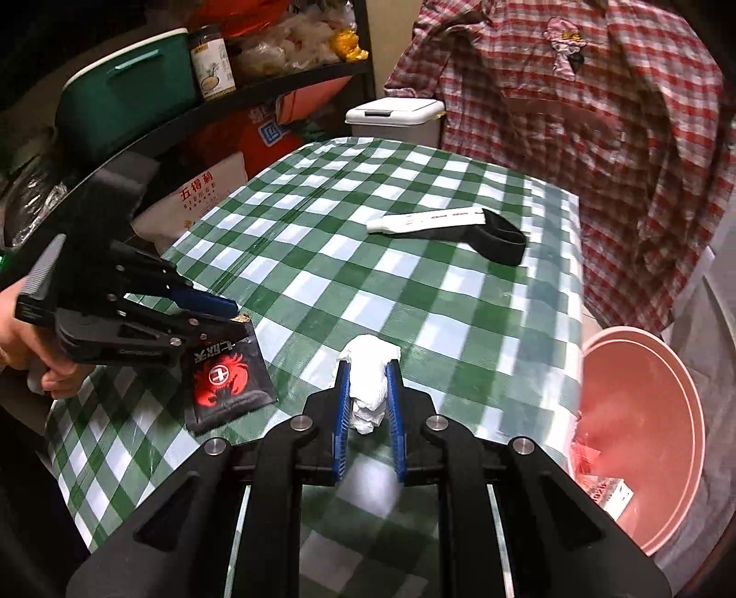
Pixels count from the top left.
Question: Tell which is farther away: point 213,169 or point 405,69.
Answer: Point 405,69 sits farther back.

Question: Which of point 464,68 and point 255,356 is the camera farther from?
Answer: Point 464,68, it's more distant.

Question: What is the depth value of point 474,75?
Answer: It's about 50.5 centimeters away.

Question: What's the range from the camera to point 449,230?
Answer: It's about 25.5 centimeters away.

